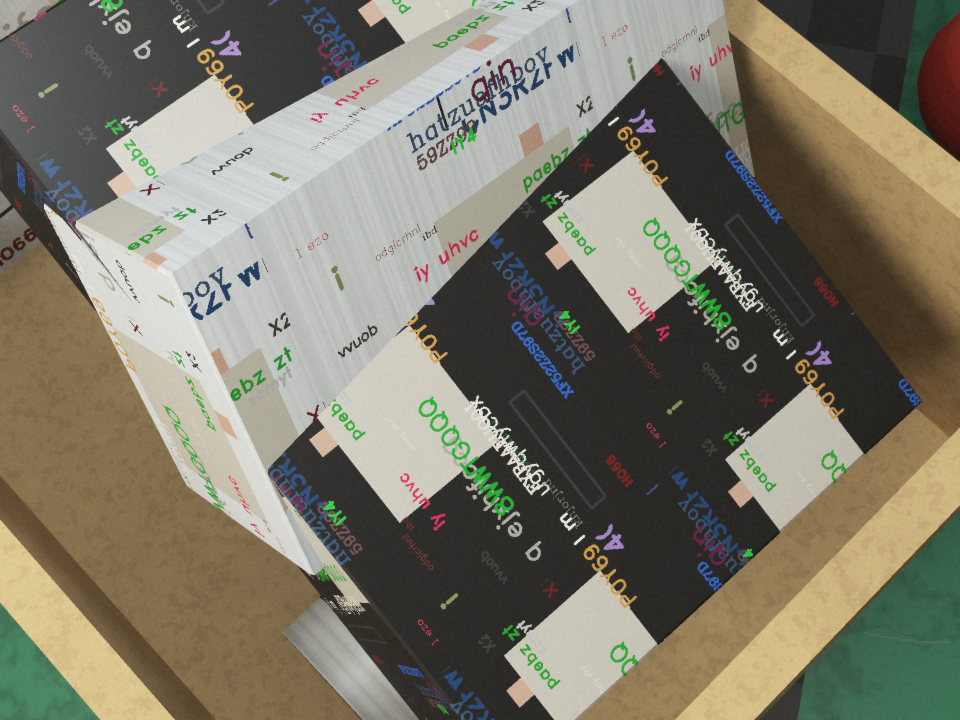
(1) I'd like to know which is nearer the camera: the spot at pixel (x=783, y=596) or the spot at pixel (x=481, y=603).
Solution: the spot at pixel (x=481, y=603)
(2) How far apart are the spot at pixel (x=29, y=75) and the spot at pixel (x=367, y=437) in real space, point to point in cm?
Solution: 11.5 cm
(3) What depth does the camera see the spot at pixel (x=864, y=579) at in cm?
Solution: 37.5 cm
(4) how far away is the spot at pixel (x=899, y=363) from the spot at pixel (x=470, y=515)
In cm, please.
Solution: 19.0 cm
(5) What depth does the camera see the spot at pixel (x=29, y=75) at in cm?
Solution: 35.8 cm
